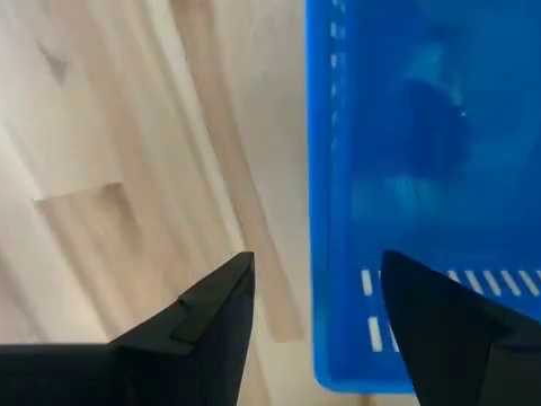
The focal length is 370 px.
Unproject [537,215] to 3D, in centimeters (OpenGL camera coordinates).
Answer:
(10.9, -0.5, -14.3)

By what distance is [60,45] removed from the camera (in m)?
0.141

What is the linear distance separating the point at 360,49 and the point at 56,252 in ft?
0.530

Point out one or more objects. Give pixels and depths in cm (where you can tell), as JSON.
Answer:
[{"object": "perforated blue basket", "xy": [467, 169], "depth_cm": 13.9}, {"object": "side wall", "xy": [320, 227]}]

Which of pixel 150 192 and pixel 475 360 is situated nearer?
pixel 475 360

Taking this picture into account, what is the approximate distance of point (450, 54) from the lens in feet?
0.411

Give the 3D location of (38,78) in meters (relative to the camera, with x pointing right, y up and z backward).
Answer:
(-0.090, 0.049, -0.146)

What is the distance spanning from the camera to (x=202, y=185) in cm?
15.6

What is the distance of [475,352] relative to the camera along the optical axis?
0.202 ft

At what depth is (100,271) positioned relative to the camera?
17.8cm

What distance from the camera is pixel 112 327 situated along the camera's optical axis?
191 millimetres

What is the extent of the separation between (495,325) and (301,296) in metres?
0.115

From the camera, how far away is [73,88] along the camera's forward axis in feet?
0.480

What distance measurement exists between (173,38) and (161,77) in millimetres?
15

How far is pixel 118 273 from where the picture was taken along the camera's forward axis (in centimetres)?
17.8

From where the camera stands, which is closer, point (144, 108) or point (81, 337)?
point (144, 108)

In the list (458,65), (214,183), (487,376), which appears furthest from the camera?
(214,183)

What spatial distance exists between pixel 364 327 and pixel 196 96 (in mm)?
108
